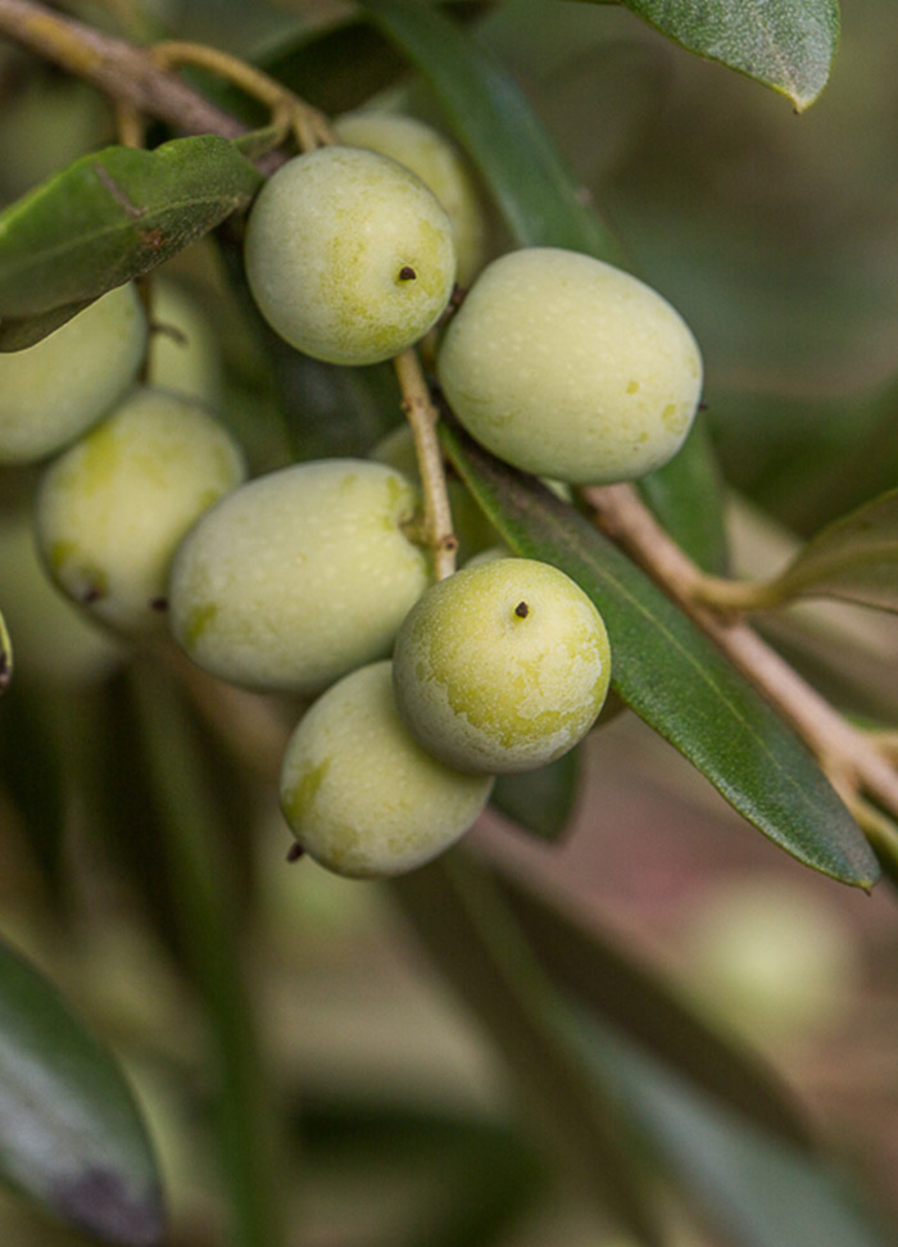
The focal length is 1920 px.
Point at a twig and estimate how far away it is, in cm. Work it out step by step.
Position in the image: (429, 462)
Edges: (408, 349), (449, 575)
Apparent size = sqrt((449 - 408)^2 + (575 - 349)^2) = 230 px
True size ≈ 1.8 cm
Distance from the camera = focal length * true size / apparent size = 1920 * 1.8 / 230 = 15.0 cm
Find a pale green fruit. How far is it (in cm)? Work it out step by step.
Position in the image: (570, 368)
Edges: (457, 314), (690, 422)
Apparent size = sqrt((690 - 457)^2 + (422 - 314)^2) = 257 px
True size ≈ 2.0 cm
Distance from the camera = focal length * true size / apparent size = 1920 * 2.0 / 257 = 14.9 cm
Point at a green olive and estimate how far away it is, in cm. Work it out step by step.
Position in the image: (348, 254)
Edges: (294, 159), (402, 349)
Apparent size = sqrt((402 - 294)^2 + (349 - 159)^2) = 219 px
True size ≈ 1.7 cm
Distance from the camera = focal length * true size / apparent size = 1920 * 1.7 / 219 = 14.9 cm
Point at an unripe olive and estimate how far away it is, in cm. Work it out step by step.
Position in the image: (300, 575)
Edges: (185, 647), (416, 500)
Apparent size = sqrt((416 - 185)^2 + (647 - 500)^2) = 274 px
True size ≈ 2.2 cm
Distance from the camera = focal length * true size / apparent size = 1920 * 2.2 / 274 = 15.4 cm
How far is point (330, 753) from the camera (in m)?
0.149
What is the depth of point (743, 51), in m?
0.141
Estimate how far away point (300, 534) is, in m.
0.153
